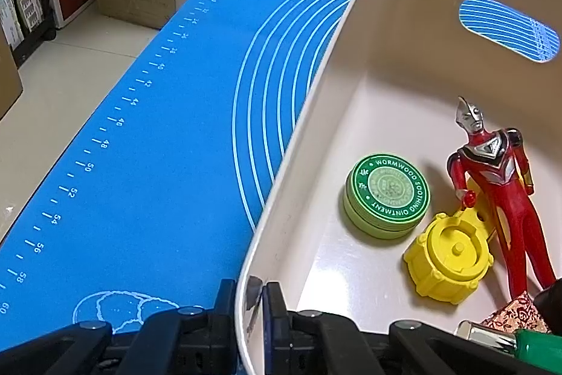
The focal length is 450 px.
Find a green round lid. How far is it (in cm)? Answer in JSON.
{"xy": [387, 190], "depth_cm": 24.6}
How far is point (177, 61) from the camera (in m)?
0.32
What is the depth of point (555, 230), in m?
0.27
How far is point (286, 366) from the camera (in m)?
0.09
